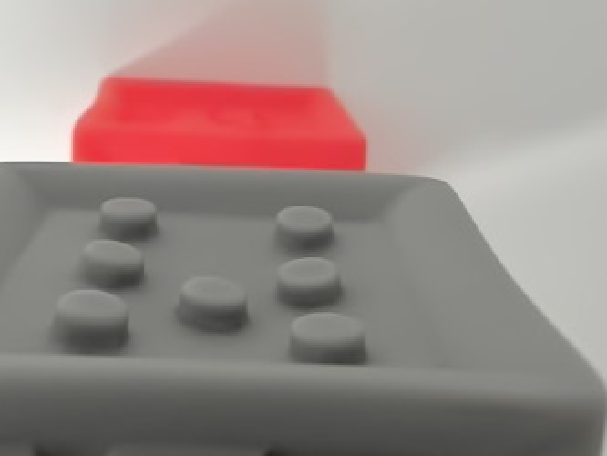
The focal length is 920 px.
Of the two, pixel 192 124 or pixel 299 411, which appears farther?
pixel 192 124

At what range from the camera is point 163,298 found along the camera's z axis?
8.3 cm

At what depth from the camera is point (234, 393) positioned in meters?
0.069

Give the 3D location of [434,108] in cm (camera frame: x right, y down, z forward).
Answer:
(3.0, -2.8, 22.0)

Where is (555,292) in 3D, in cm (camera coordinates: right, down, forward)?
(6.2, 1.6, 23.7)

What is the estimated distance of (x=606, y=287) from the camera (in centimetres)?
23.7

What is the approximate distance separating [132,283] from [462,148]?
0.495ft

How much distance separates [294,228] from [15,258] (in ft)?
0.091

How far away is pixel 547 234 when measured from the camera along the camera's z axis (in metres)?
0.232

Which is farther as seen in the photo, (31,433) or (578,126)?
(578,126)

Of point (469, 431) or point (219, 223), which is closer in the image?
point (469, 431)

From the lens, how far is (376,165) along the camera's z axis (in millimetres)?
223

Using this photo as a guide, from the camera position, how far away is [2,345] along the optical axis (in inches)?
2.82

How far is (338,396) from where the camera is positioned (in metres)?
0.070

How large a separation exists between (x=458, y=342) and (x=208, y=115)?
0.385 feet

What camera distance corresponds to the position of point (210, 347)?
0.247 ft

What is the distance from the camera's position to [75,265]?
0.284 feet

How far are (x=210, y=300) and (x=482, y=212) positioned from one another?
0.159 m

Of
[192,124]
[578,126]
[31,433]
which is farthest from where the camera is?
[578,126]

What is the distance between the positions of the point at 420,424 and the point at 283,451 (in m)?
0.010

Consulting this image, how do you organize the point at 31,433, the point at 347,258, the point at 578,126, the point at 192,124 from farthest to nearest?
the point at 578,126
the point at 192,124
the point at 347,258
the point at 31,433

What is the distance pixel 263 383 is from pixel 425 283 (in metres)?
0.024

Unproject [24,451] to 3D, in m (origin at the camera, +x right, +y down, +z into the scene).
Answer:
(-0.021, 0.017, 0.068)
